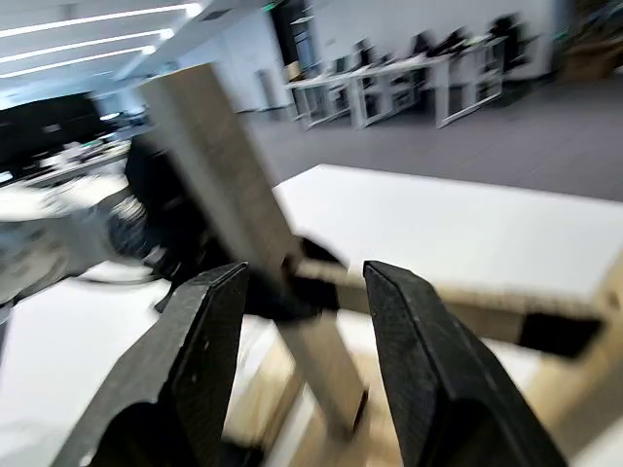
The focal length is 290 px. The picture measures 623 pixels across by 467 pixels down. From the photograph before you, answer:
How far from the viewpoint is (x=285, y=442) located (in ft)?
0.709

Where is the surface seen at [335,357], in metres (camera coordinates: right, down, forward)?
(0.017, 0.069, 0.191)

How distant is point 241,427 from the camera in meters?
0.216

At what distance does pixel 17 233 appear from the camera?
195 millimetres

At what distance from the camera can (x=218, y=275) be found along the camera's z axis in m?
0.082

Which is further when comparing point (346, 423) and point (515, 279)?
point (515, 279)

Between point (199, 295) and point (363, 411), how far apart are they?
0.195 metres

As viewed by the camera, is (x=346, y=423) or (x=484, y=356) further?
(x=346, y=423)

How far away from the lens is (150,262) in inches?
6.85

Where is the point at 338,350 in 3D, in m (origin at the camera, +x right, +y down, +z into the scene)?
(0.019, 0.065, 0.193)

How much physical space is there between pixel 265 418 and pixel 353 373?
73mm

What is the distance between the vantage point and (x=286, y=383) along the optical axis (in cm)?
23.6

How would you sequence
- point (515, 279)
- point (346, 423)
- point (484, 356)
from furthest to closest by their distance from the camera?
point (515, 279) → point (346, 423) → point (484, 356)

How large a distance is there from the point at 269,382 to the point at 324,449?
0.061 meters

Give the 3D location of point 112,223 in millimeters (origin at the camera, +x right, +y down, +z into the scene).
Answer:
(-127, -18, 192)

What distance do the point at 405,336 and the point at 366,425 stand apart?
0.594 ft

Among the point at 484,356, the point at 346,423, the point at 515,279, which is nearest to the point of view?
the point at 484,356

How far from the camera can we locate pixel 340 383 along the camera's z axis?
195mm

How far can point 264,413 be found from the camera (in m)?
0.219

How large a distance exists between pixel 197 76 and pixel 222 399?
4.50 inches

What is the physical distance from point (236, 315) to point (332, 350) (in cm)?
11.6

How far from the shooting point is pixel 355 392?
0.694 ft
